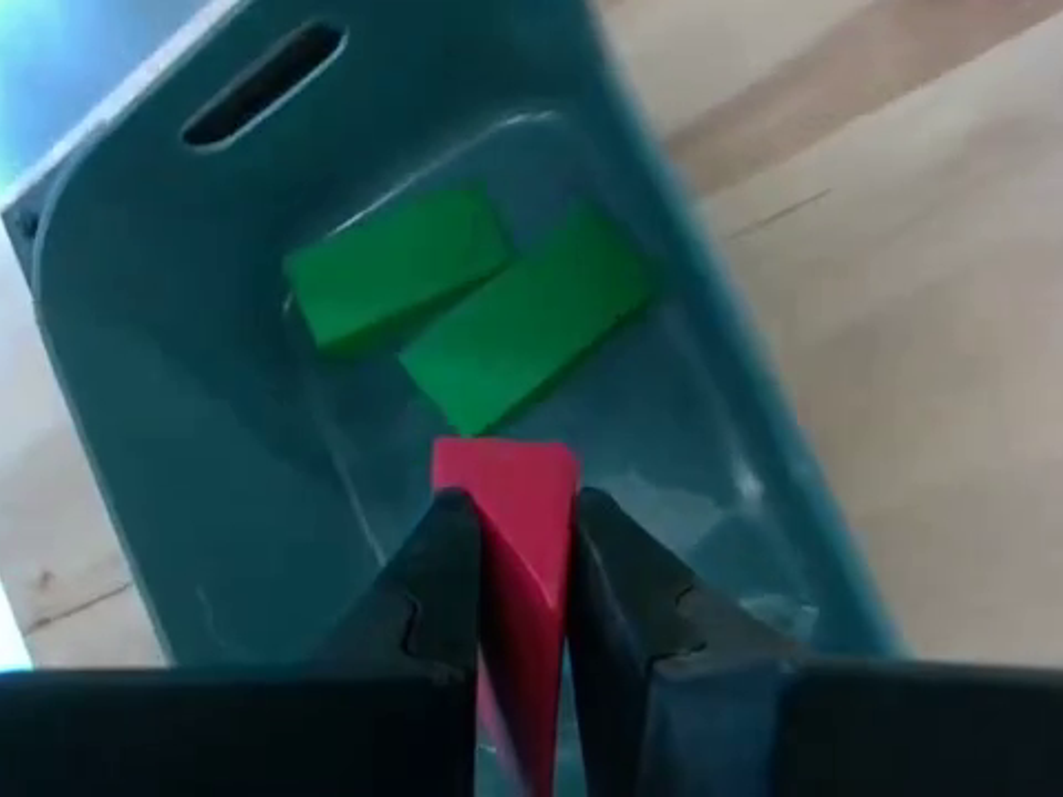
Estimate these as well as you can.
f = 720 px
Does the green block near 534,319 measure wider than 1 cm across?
yes

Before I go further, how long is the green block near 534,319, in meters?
It measures roughly 0.069 m.

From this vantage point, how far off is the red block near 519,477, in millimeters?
It's 98 mm away.

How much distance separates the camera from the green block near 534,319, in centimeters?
19.9 cm, roughly.

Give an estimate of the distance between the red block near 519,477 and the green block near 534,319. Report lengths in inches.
Approximately 4.2 in.

